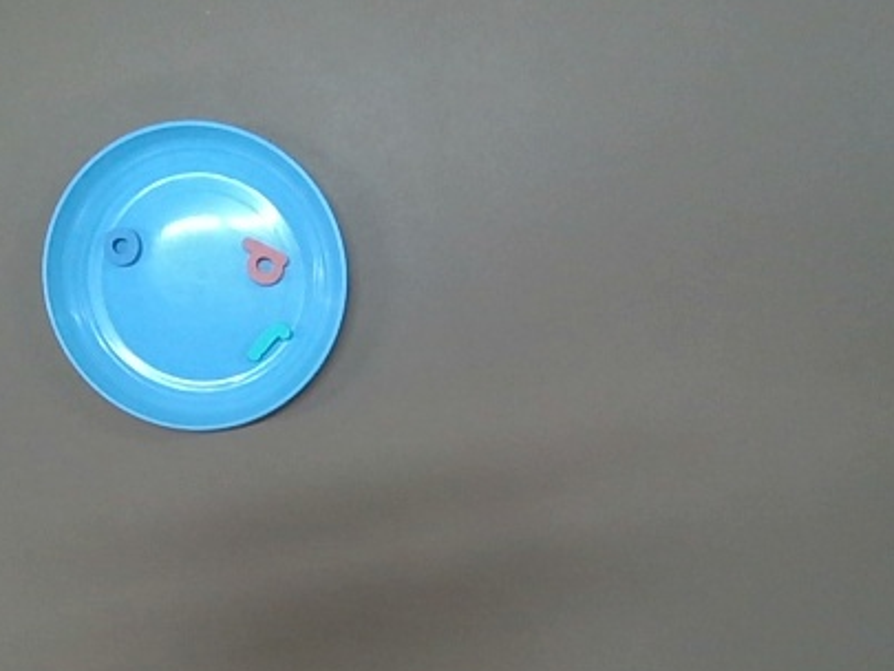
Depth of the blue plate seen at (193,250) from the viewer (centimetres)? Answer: 57 cm
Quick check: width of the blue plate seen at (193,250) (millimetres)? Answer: 195 mm
